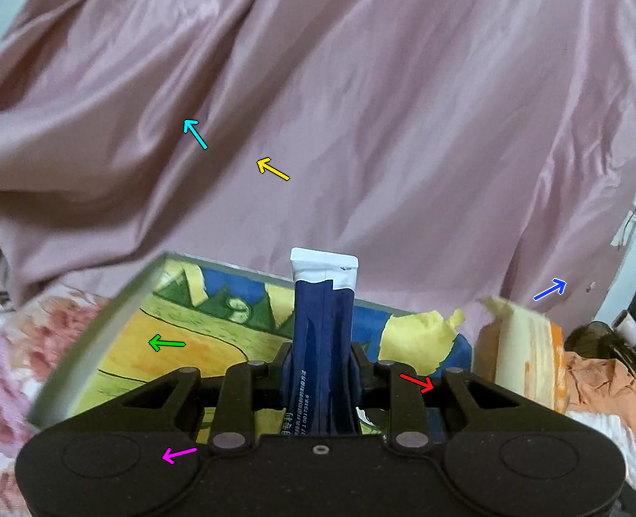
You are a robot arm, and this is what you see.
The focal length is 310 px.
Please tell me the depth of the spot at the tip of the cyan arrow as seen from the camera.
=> approx. 11.2 inches
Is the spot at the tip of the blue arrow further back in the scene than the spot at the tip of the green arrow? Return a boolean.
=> true
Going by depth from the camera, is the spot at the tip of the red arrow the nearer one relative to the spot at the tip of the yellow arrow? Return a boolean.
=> true
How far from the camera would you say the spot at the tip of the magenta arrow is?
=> approx. 1.9 inches
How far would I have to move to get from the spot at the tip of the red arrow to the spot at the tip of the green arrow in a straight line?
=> approx. 8.9 inches
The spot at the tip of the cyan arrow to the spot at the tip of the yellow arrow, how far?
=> approx. 5.2 inches
